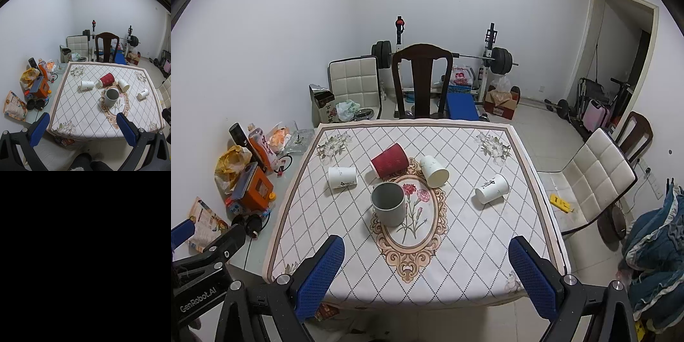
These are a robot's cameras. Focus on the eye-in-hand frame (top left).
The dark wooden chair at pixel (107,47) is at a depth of 125.9 cm.
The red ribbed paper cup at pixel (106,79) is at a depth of 59.1 cm.
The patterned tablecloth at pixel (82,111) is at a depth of 50.2 cm.
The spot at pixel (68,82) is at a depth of 67.6 cm.
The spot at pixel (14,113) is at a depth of 36.5 cm.
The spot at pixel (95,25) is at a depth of 177.4 cm.
